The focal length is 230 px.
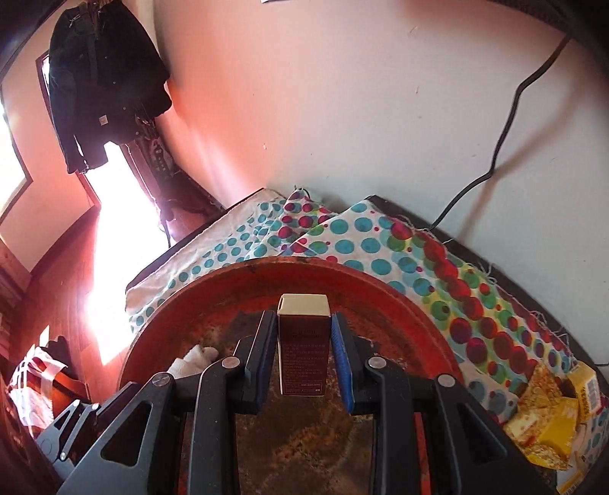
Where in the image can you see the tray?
[378,285]

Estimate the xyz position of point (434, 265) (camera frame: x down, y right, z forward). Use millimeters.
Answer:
(13, 167, 274)

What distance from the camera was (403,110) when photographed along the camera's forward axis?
0.214 metres

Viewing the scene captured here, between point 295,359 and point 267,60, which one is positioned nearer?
point 295,359

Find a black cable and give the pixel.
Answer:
(505, 131)

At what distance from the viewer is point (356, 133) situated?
0.288 meters

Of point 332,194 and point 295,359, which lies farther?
point 332,194

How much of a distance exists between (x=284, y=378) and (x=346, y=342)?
0.175 feet

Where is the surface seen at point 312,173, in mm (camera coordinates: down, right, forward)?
(-153, 12, 421)

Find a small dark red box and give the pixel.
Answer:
[303, 354]

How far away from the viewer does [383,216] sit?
0.334 meters

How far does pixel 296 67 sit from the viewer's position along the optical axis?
0.913 feet

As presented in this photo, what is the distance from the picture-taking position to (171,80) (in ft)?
2.348

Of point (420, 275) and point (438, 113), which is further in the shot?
point (420, 275)

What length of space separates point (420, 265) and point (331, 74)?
28.4cm

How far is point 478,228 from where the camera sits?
221mm

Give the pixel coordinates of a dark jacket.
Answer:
(103,80)

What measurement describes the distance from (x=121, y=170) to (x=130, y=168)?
10.5 centimetres

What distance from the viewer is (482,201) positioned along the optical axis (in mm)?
200

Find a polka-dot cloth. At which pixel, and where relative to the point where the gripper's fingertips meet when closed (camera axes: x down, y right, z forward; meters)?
(381, 236), offset (-0.063, 0.103, 0.185)

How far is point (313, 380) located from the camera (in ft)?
0.399

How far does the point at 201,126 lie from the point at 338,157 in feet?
2.280
